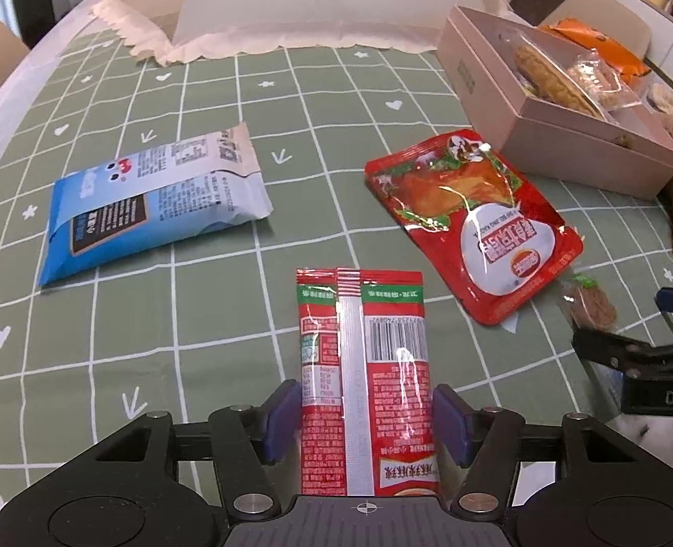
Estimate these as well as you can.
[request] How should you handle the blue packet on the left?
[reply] Grip it gently so the soft wrapper doesn't tear and whatever is inside isn't crushed.
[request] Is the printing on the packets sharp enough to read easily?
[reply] No, the small print is blurry
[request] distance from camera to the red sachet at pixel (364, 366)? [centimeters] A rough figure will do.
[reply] about 16 cm
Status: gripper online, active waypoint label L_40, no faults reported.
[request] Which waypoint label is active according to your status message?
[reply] The active waypoint label is L_40.
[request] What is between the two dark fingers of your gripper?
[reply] A red packet with a barcode
